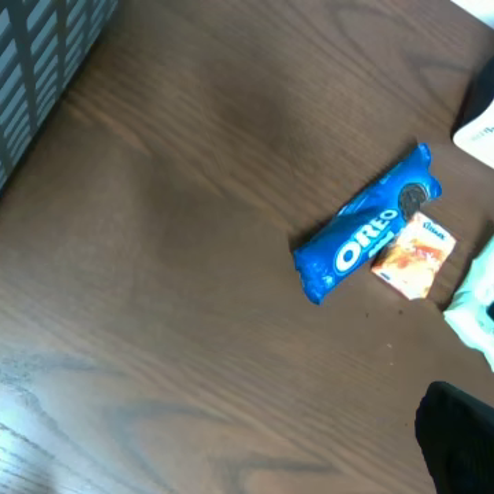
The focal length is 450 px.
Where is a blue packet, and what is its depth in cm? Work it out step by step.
Position in the image: (369, 220)
Edges: (351, 202), (387, 243)
Size in pixels = sqrt((387 - 351)^2 + (243 - 202)^2) = 55 px
True size ≈ 5.3 cm
Distance = focal length * true size / size in pixels = 450 * 5.3 / 55 = 43.4 cm
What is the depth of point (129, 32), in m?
0.418
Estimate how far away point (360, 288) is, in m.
0.441
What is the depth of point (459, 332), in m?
0.457
